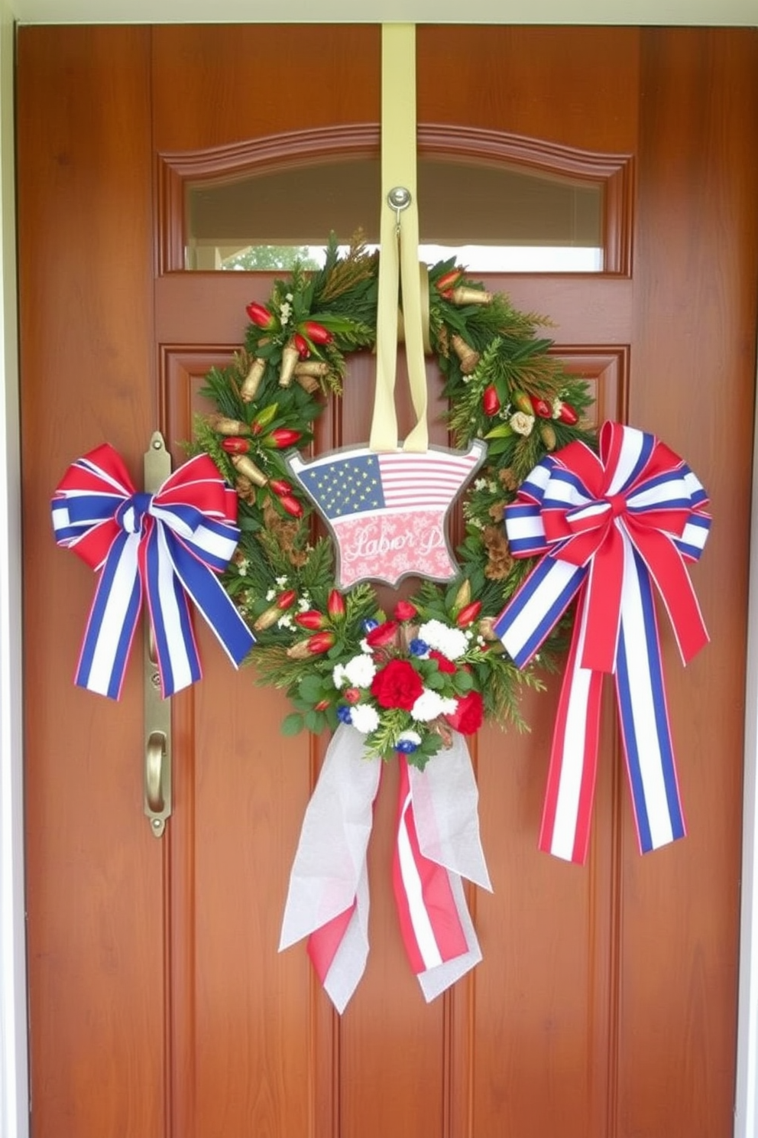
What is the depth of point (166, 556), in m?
1.122
